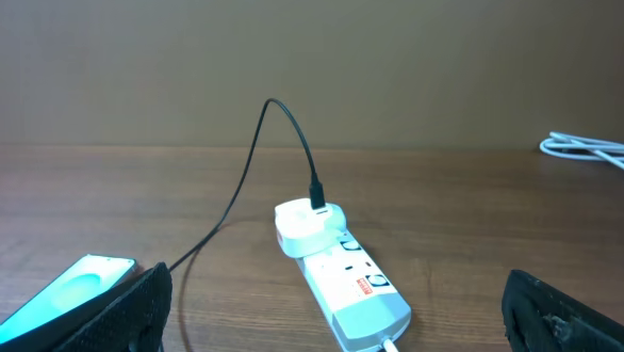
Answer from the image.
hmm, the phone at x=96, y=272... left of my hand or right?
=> Left.
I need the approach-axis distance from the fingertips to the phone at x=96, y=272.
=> Looks like 7.8 in.
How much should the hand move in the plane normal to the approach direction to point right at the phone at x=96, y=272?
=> It's 9.8 in left and 7.1 in down in the gripper's frame.
